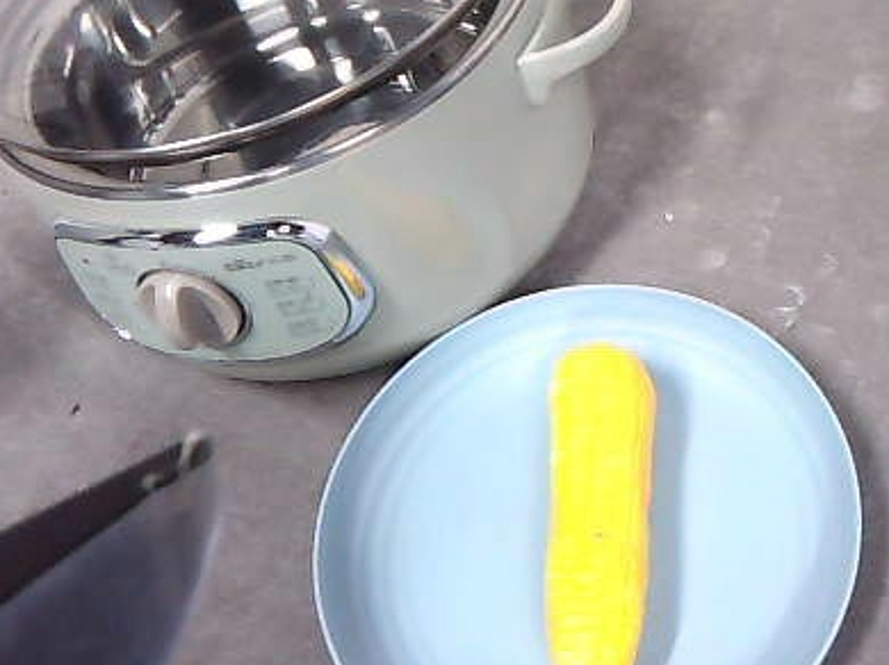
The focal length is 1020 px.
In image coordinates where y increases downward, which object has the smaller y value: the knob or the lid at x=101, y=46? the lid
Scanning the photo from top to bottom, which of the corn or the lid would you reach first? the lid
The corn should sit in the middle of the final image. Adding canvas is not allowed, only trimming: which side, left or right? left
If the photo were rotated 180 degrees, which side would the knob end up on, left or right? right
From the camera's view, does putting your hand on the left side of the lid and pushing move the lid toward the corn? yes
